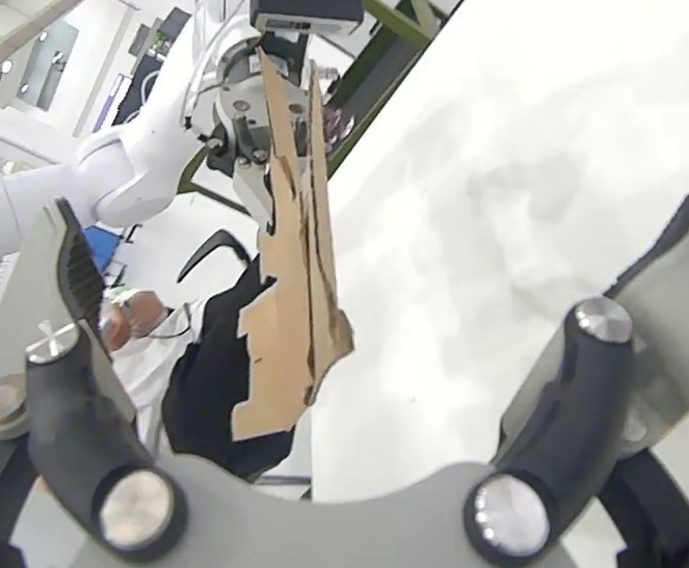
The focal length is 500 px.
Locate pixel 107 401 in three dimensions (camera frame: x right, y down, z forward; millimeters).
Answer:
(-36, 17, 79)

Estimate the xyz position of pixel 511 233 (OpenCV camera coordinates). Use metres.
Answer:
(0.134, -0.042, 0.400)

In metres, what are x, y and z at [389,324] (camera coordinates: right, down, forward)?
(0.043, 0.037, 0.519)

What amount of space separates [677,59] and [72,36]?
7046 mm

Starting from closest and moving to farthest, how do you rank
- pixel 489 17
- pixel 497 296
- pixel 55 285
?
pixel 55 285 < pixel 497 296 < pixel 489 17

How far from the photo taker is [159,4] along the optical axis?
18.535 feet

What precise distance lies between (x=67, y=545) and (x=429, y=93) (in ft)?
2.013

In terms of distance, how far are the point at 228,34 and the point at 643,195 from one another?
0.321 meters

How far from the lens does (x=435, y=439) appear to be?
41.8 cm

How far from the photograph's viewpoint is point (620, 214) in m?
0.317

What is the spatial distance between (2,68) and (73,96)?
885 mm

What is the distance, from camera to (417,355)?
0.466 m

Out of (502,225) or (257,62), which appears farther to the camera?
(502,225)

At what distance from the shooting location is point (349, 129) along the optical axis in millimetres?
1112

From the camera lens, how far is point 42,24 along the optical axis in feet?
18.071

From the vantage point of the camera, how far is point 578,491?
0.228 feet

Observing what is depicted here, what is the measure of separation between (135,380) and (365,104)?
76.7 centimetres

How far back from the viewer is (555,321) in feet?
1.129

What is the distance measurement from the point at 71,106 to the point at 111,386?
274.34 inches

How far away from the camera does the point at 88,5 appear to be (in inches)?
215.66

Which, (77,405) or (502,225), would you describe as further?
(502,225)

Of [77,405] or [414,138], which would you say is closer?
[77,405]

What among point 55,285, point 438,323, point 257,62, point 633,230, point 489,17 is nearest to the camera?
point 55,285
